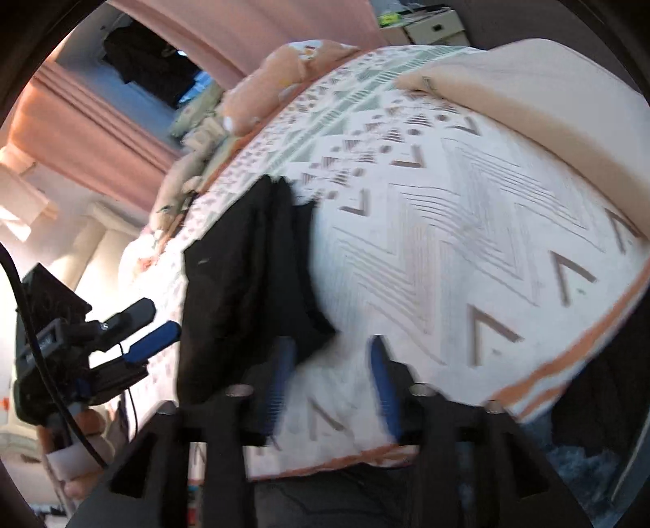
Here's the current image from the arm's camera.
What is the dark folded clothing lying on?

The patterned bedding on the bed

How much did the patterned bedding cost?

The photo doesn't show a price, so I can't tell what the bedding cost.

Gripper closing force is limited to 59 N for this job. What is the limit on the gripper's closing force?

The gripper's closing force is limited to 59 N.

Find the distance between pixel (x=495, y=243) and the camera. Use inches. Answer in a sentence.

Pixel (x=495, y=243) sits 6.2 inches from the camera.

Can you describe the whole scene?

The view shows a bedroom, tilted in the frame, with a large bed covered in white bedding with geometric patterns. Dark folded clothing lies on the bed, with black gripper jaws in front and another black device with blue tips held at the left. Pink curtains and a pale cabinet are in the background.

